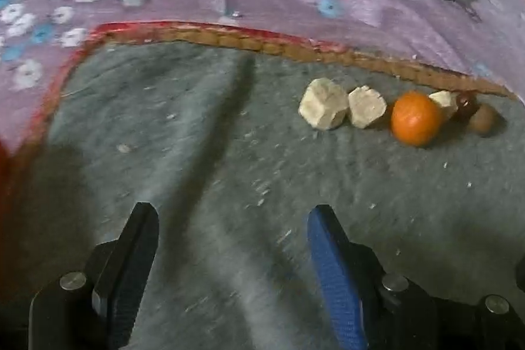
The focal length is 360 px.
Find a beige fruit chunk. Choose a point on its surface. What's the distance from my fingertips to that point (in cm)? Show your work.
Where the fingertips would meet: pixel (230, 221), depth ≈ 13.1 cm
Beige fruit chunk: pixel (322, 105), depth ≈ 21.0 cm
Forward = object depth - fingertip depth = 21.0 - 13.1 = 7.9 cm
Right of the fingertips ≈ 5.4 cm
Down from the fingertips ≈ -4.8 cm
Total distance = √(forward² + right² + down²) = √(7.9² + 5.4² + (-4.8)²) = 10.7 cm
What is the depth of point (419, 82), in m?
0.25
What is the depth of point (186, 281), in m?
0.16
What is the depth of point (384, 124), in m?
0.23
